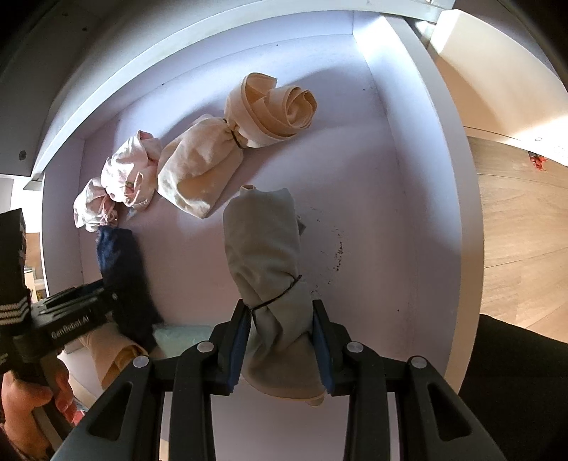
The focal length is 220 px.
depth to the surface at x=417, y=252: 171 millimeters.
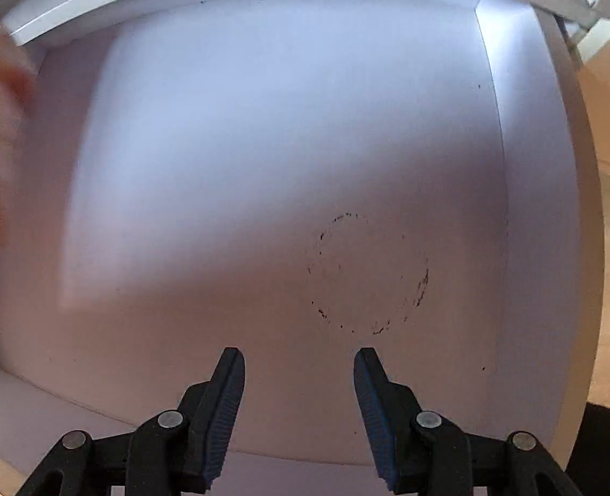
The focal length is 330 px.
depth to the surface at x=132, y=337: 201 millimeters.
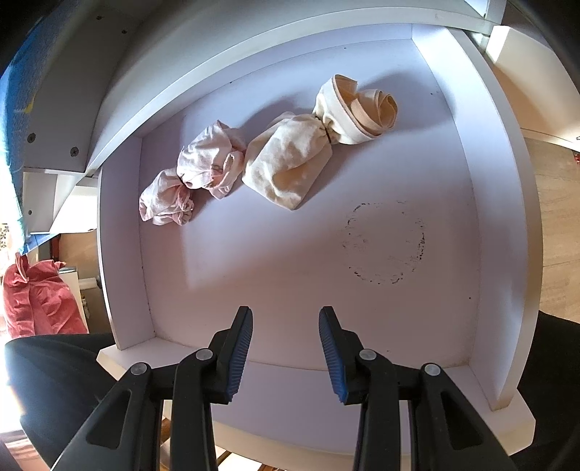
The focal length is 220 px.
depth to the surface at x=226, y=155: 213 millimeters.
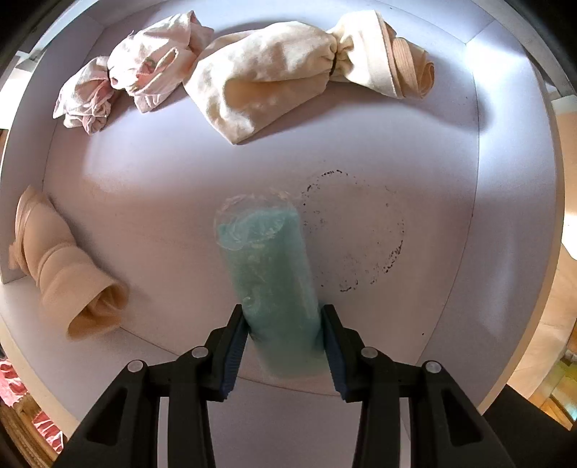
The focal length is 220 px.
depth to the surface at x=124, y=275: 155 millimeters.
